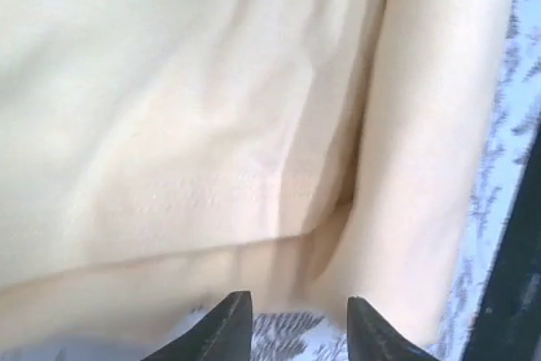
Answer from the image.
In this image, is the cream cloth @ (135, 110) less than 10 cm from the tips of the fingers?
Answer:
yes
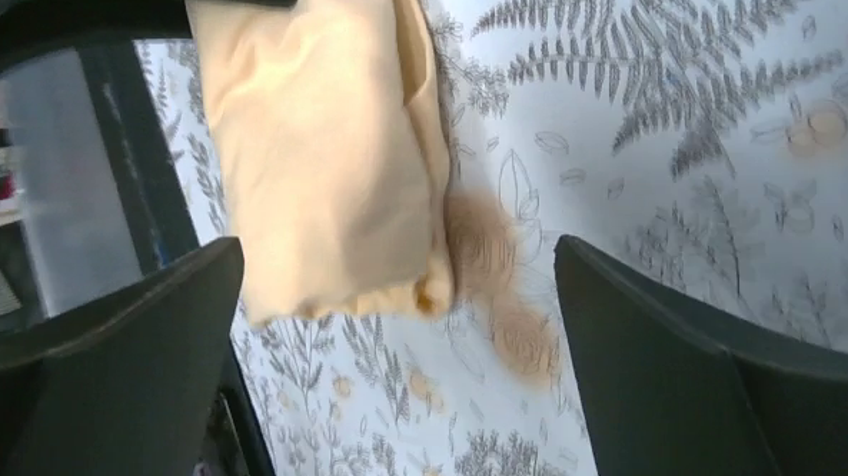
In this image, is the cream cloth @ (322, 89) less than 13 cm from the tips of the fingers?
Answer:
yes
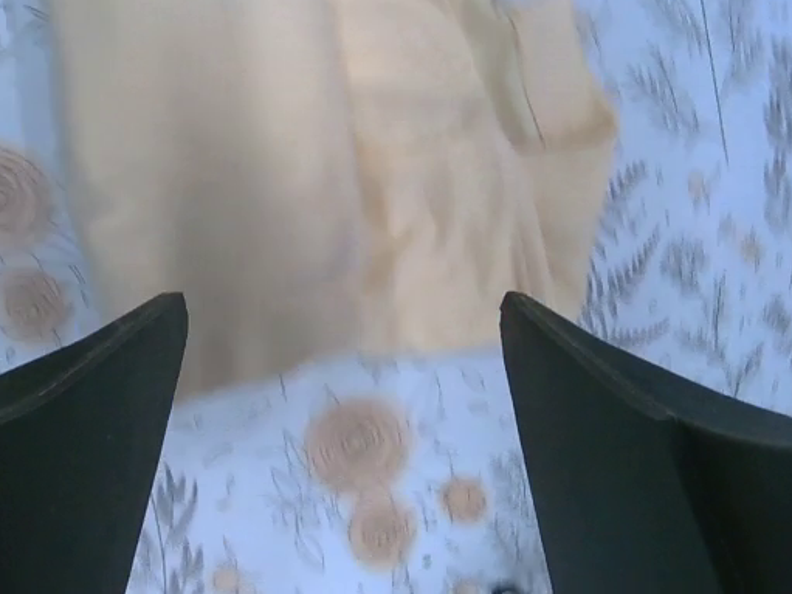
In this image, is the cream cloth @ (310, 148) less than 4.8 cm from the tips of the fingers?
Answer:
no
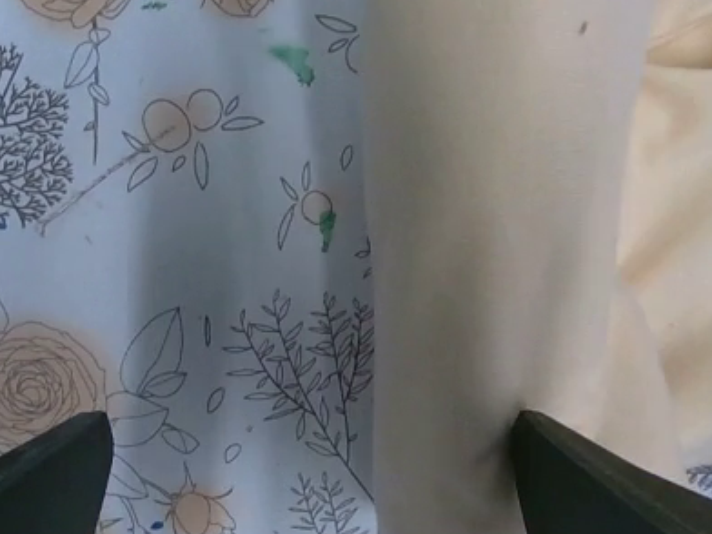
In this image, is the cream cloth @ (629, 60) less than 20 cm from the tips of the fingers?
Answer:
yes
